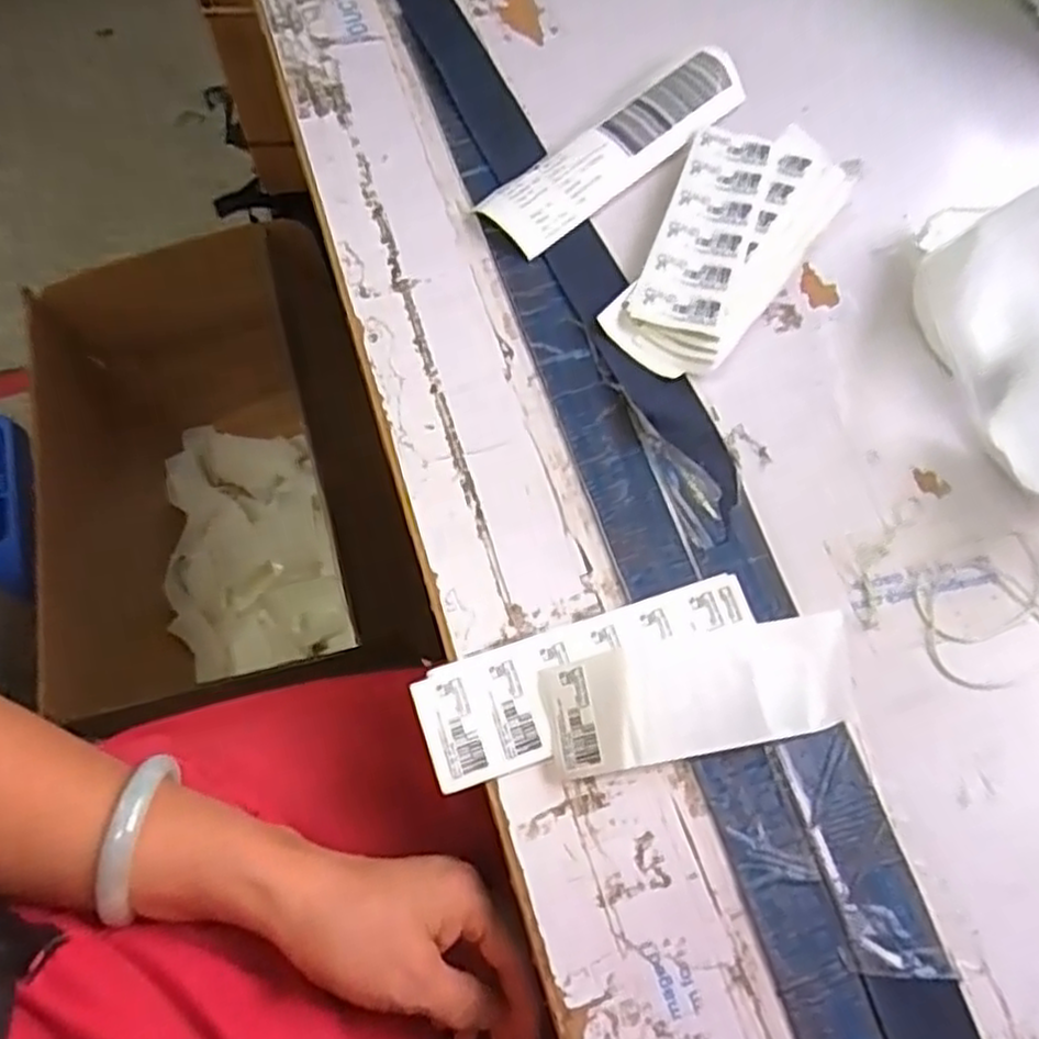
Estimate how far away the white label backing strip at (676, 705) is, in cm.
36.2
